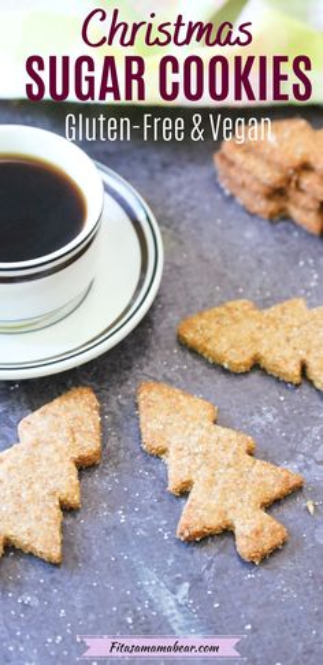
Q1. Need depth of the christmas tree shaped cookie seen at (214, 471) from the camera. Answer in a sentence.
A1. The christmas tree shaped cookie seen at (214, 471) sits 53.5 centimetres from the camera.

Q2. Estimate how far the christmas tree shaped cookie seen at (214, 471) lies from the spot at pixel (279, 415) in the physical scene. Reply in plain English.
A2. Straight-line distance, the spot at pixel (279, 415) to the christmas tree shaped cookie seen at (214, 471): 4.1 centimetres.

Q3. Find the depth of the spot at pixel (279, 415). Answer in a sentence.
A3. The spot at pixel (279, 415) appears at a camera distance of 56.3 centimetres.

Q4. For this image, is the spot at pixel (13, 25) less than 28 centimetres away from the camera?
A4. no

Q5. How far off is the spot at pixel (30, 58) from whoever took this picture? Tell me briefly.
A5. The spot at pixel (30, 58) sits 62.7 centimetres from the camera.

